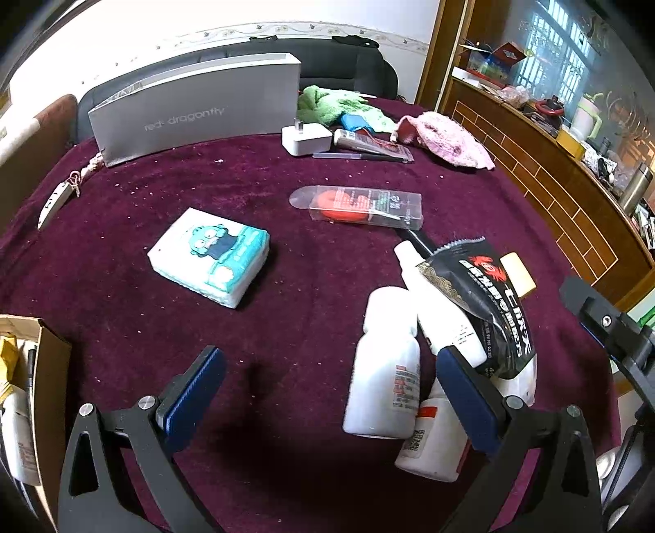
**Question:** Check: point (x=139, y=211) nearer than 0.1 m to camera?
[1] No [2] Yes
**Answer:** 1

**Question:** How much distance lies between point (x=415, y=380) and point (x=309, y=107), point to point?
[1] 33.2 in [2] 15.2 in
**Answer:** 2

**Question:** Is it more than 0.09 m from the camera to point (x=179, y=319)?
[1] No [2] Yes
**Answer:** 2

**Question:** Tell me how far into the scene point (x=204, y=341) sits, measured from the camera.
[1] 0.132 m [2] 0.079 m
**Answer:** 1

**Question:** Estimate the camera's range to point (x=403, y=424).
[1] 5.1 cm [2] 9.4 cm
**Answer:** 2

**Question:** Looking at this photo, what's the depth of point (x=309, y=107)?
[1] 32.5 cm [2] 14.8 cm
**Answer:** 1

